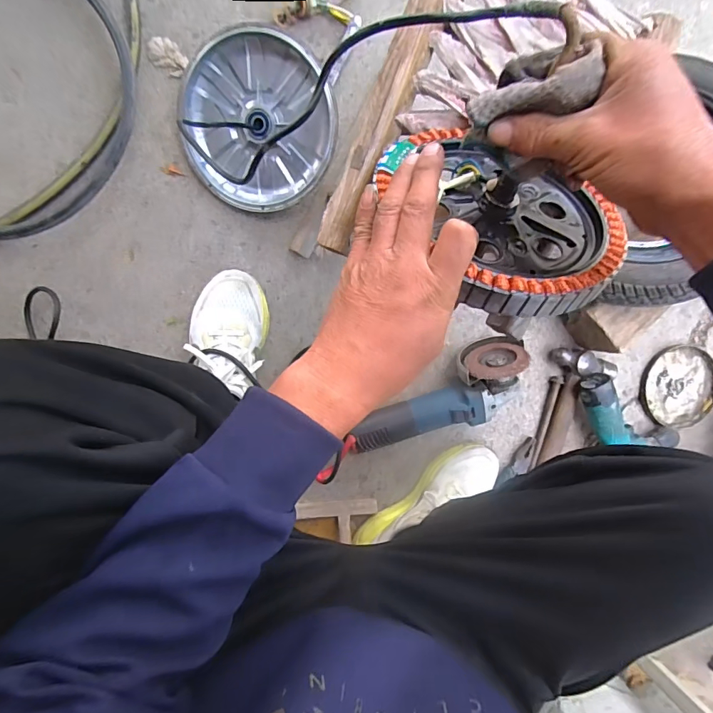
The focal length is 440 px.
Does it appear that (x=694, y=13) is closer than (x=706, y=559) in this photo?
No

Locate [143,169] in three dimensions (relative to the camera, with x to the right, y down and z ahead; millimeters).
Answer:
(-299, -263, 618)

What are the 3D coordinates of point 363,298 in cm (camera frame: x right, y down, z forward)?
(0.4, -3.7, 28.3)

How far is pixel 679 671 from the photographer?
85.9cm

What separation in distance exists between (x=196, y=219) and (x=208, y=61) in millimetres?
200

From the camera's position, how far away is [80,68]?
0.591 metres

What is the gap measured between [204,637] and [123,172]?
60.1 centimetres

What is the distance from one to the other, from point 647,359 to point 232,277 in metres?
0.694

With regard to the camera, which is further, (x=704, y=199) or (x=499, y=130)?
(x=499, y=130)

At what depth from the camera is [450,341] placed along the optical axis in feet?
2.322

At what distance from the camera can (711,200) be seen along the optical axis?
220mm

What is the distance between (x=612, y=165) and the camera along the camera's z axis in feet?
0.798

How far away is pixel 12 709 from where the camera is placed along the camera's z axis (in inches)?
7.70

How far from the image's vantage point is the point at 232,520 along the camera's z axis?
0.250 m

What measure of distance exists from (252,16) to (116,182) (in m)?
0.305

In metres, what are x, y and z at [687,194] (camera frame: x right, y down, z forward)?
(0.169, -0.083, 0.225)

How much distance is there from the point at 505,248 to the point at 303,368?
17.3 cm

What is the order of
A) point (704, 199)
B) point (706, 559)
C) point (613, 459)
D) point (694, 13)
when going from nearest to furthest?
point (704, 199)
point (706, 559)
point (613, 459)
point (694, 13)

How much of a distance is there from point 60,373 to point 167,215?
447 mm

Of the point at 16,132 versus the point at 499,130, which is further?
the point at 16,132

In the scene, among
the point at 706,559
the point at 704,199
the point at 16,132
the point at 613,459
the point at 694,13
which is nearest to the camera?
the point at 704,199

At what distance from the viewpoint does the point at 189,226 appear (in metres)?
0.632

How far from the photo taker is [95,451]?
0.776 ft
